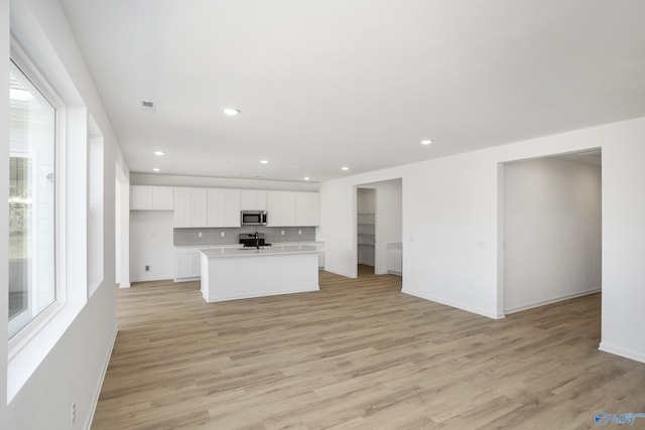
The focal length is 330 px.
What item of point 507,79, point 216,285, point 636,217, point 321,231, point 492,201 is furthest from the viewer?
point 321,231

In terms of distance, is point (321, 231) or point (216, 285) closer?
point (216, 285)

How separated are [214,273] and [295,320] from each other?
1.97 metres

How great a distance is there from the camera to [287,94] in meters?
2.82

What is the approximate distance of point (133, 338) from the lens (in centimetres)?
402

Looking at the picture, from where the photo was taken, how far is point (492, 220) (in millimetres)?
4871

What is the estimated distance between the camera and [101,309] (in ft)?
9.96

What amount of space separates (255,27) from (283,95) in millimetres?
1009

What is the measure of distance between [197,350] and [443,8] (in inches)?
149

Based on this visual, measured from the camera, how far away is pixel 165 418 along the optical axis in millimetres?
2418

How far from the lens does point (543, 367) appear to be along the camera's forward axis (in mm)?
3258

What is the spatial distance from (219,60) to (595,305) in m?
6.61

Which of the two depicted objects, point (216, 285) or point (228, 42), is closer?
point (228, 42)

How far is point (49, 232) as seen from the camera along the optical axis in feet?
6.90

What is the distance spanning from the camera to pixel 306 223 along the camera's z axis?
932cm

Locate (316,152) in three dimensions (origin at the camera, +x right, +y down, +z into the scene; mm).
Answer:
(-88, -993, 5301)

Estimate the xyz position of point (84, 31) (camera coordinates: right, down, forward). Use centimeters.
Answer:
(-134, -103, 188)

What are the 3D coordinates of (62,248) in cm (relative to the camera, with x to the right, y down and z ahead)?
(-174, 22, 224)

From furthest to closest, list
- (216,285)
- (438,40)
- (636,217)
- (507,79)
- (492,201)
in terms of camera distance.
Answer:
(216,285)
(492,201)
(636,217)
(507,79)
(438,40)

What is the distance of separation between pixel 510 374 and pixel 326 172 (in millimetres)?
5462

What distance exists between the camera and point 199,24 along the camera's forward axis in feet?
5.94

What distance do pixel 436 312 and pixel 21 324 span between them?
192 inches

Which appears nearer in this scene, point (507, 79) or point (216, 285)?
point (507, 79)
